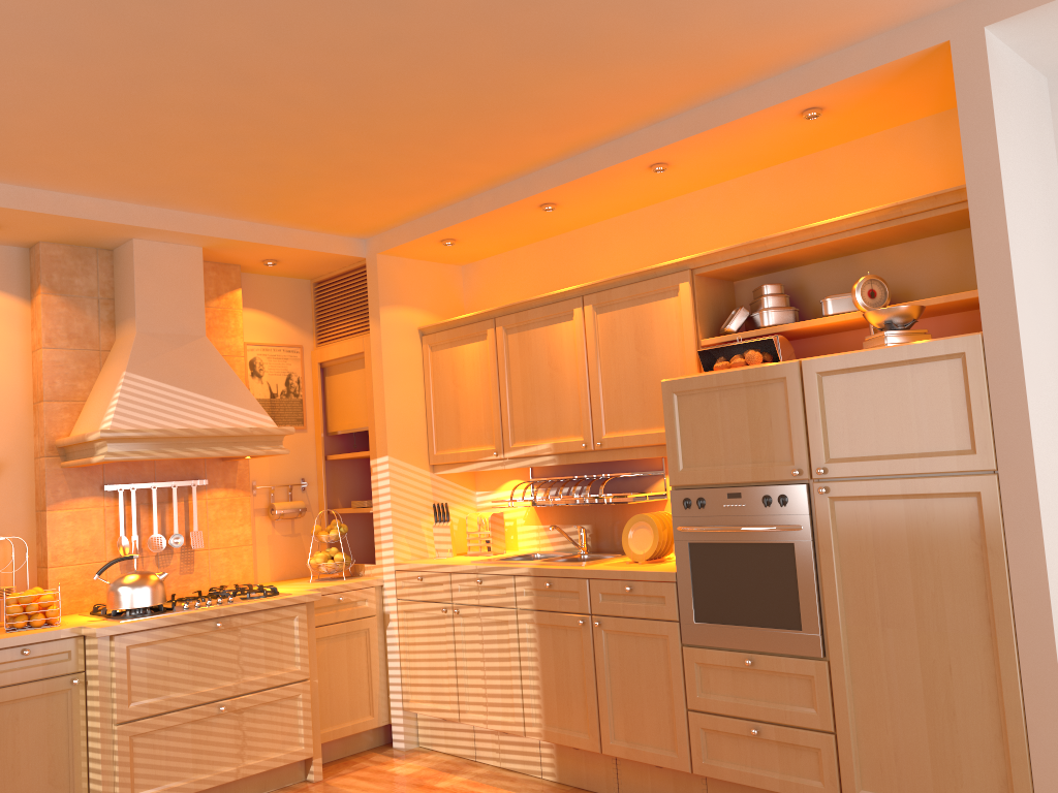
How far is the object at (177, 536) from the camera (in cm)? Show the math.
Opposite edges: (176, 485), (176, 549)
Actual span ≈ 31.3 cm
Span in the image = 549 - 485 = 64 px
Focal length ≈ 920 px
Distance = focal length * actual span / span in the image = 920 * 31.3 / 64 = 449.9 cm
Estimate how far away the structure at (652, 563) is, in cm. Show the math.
Opposite edges: (628, 561), (675, 561)
Actual span ≈ 20.4 cm
Span in the image = 675 - 628 = 47 px
Distance = focal length * actual span / span in the image = 920 * 20.4 / 47 = 399.3 cm
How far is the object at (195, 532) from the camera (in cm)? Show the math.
Opposite edges: (197, 483), (196, 550)
Actual span ≈ 33.0 cm
Span in the image = sqrt((197 - 196)^2 + (550 - 483)^2) = 67 px
Distance = focal length * actual span / span in the image = 920 * 33.0 / 67 = 453.1 cm
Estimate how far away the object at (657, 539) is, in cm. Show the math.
Opposite edges: (656, 512), (655, 558)
Actual span ≈ 20.0 cm
Span in the image = sqrt((656 - 655)^2 + (558 - 512)^2) = 46 px
Distance = focal length * actual span / span in the image = 920 * 20.0 / 46 = 400.0 cm
